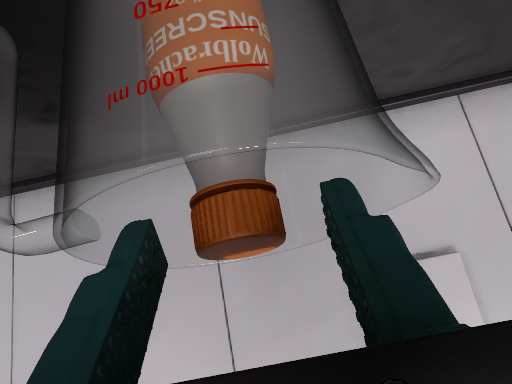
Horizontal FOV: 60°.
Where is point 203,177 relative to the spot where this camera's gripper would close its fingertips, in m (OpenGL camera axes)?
(-0.013, 0.016, -0.004)

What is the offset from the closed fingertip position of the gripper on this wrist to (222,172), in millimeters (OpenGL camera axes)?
(-6, 18, -1)

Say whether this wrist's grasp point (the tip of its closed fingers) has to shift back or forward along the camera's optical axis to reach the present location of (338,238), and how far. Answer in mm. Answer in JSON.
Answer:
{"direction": "back", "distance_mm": 37}

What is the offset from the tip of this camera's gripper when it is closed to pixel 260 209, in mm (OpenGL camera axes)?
(7, 6, 7)

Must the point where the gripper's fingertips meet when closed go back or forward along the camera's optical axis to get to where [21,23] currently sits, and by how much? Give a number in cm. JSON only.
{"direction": "forward", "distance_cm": 8.7}

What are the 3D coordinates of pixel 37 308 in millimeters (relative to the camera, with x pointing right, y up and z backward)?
(-186, -99, -376)

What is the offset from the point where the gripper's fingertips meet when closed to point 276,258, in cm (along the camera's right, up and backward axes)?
(2.2, -4.3, -21.1)

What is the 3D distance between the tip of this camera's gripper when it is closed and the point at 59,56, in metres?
0.187

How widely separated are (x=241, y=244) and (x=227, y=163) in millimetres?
29

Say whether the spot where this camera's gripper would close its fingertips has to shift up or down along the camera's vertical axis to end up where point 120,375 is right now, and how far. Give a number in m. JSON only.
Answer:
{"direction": "down", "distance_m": 0.030}

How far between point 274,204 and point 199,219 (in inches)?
1.02

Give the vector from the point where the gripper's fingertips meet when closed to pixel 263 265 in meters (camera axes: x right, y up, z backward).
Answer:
(0.011, -0.049, -0.210)

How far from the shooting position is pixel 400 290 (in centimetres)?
9.0

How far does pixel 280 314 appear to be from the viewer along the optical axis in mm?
348

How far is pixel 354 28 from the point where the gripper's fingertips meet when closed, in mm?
197

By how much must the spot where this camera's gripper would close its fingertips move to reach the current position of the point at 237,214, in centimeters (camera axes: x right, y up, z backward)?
(-0.1, 0.4, 1.0)

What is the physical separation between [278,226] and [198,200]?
2.9cm

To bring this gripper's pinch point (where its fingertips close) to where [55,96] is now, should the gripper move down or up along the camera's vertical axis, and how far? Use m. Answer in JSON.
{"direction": "up", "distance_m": 0.077}

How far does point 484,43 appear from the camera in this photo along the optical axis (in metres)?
0.335

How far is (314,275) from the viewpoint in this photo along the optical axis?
1.163 ft
